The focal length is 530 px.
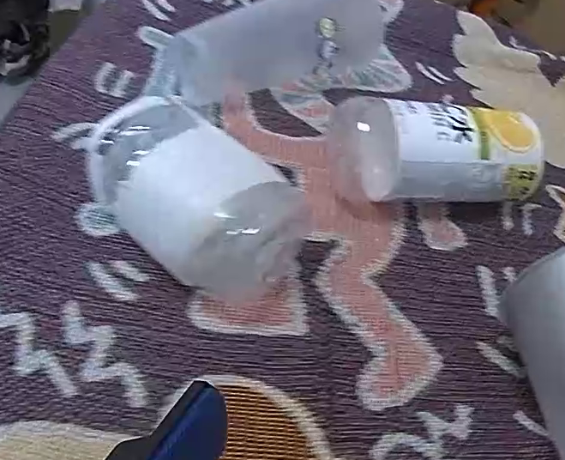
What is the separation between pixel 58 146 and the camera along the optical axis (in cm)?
30.7

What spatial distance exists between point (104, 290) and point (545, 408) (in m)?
0.22

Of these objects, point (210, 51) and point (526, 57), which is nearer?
point (210, 51)

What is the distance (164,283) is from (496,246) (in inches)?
7.98

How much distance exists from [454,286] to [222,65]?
21.7cm

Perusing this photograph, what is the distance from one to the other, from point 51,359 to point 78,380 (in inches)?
0.70

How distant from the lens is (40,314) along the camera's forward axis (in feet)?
0.78

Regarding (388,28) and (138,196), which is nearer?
(138,196)

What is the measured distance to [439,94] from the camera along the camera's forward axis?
17.57 inches

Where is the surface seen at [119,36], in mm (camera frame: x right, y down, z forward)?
(-143, -155, 405)

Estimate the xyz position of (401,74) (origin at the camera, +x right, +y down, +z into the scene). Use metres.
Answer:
(0.105, -0.144, 0.462)

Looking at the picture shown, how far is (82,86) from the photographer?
13.85 inches

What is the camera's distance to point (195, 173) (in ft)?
0.76

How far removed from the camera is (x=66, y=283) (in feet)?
0.83

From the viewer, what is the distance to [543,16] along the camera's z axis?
2.680 ft

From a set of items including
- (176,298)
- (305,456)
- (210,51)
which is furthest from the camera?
(210,51)

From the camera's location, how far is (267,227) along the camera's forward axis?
0.23 m

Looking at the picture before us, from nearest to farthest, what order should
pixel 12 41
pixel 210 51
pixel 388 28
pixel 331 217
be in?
pixel 331 217, pixel 210 51, pixel 388 28, pixel 12 41

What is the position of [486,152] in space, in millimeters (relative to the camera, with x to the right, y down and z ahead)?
(120, -47, 295)

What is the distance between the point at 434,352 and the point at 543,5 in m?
0.83

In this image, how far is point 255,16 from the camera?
363mm

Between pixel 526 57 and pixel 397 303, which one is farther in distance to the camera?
pixel 526 57

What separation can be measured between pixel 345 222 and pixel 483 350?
11.0 cm
